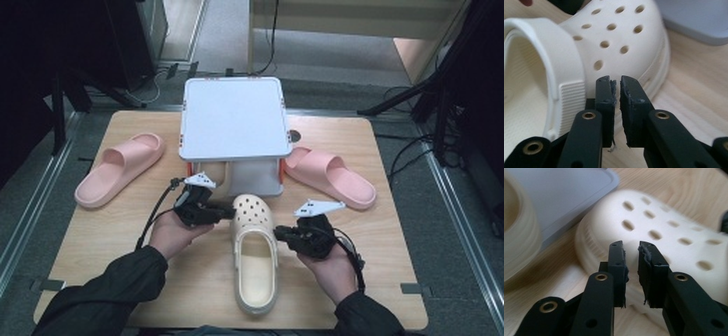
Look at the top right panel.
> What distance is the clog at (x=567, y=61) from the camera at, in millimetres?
96
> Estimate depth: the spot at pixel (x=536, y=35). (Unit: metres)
0.092
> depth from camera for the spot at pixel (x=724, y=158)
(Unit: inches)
2.2
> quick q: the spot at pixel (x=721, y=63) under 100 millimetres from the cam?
No
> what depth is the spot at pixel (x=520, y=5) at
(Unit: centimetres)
28.6
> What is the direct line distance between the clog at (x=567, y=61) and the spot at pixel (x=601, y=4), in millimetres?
87
